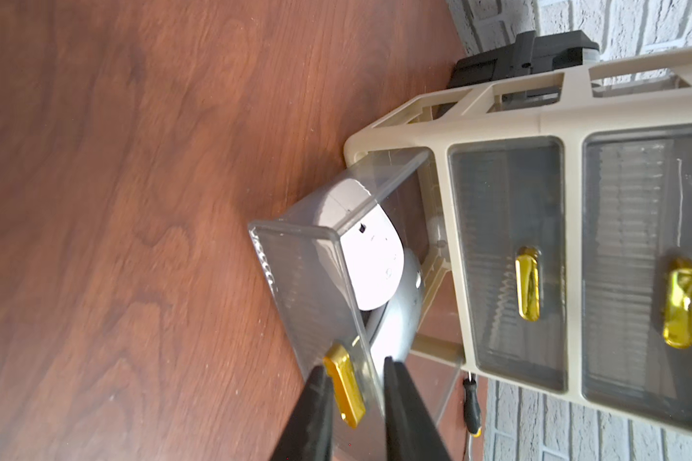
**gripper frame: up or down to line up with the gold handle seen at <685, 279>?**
down

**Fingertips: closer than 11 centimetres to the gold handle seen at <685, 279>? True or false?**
false

